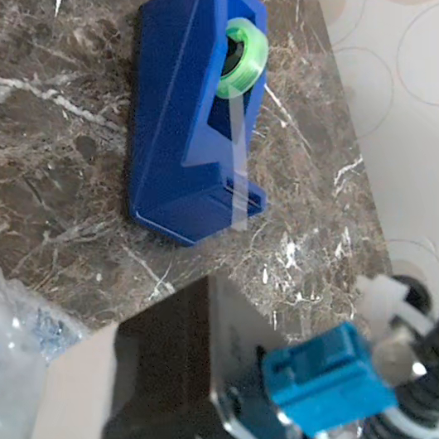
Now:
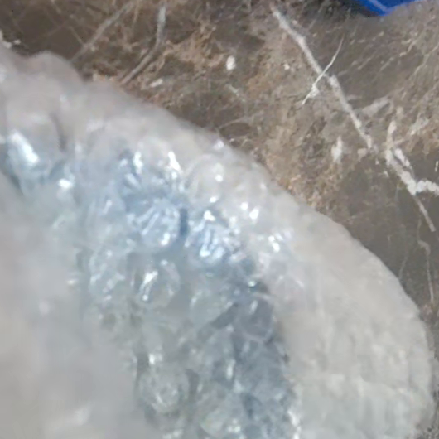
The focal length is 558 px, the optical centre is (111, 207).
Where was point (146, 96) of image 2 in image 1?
[48, 296]
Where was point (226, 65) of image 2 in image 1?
[96, 278]
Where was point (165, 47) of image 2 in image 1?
[58, 269]
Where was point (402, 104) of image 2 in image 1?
hidden
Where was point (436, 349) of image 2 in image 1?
out of view
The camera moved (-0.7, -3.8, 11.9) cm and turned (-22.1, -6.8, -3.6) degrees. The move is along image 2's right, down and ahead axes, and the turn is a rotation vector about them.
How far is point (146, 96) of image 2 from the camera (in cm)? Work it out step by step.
Same point in image 1: (48, 296)
Lens distortion: small, but non-square pixels can throw off triangulation
Estimated depth ≈ 15.8 cm
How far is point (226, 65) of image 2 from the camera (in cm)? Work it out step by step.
Same point in image 1: (96, 278)
Lens distortion: small, but non-square pixels can throw off triangulation
Estimated depth ≈ 17.6 cm
